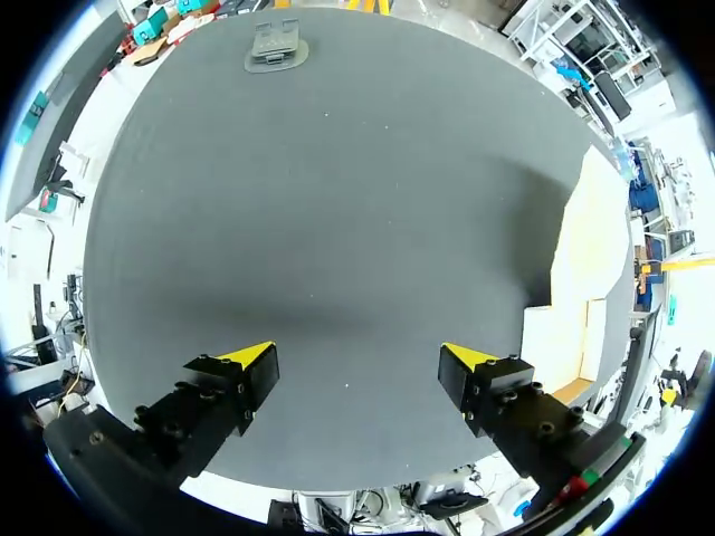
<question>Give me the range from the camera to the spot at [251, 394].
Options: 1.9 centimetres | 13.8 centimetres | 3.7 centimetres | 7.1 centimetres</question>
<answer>7.1 centimetres</answer>
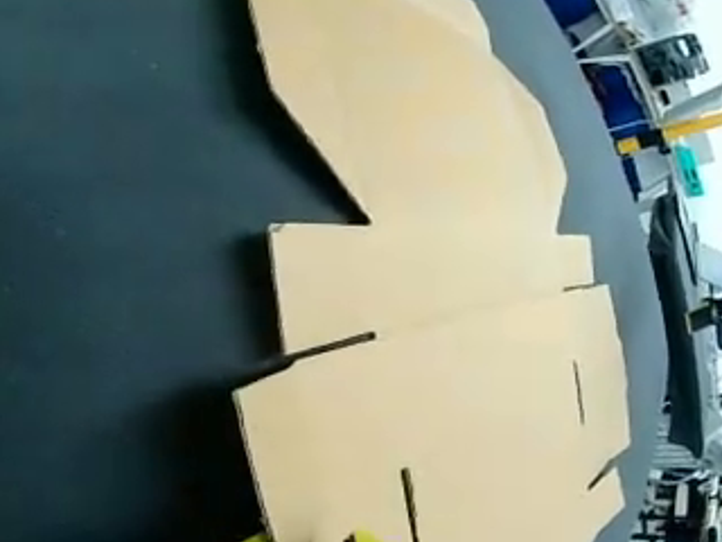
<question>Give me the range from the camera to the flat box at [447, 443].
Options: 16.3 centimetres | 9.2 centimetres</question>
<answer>16.3 centimetres</answer>
